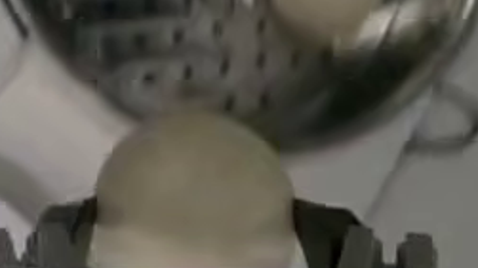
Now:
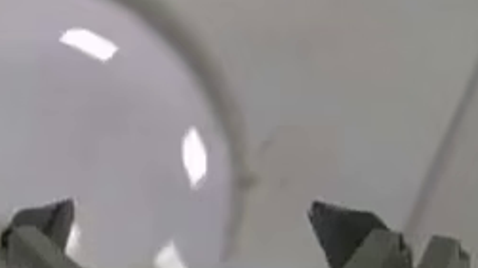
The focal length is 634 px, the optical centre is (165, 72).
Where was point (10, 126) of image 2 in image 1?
out of view
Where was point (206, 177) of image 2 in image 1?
out of view
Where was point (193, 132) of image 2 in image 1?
out of view
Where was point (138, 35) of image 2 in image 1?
out of view
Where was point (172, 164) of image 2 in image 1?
out of view
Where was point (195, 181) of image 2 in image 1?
out of view
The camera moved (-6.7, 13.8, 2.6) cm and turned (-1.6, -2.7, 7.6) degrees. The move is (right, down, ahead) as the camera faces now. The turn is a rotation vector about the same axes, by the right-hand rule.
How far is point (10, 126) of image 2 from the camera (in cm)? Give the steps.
Same point in image 1: out of view, so can't triangulate
Depth by eye ≈ 44.5 cm
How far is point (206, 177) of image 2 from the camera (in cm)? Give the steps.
Same point in image 1: out of view, so can't triangulate
Depth by eye ≈ 45.7 cm
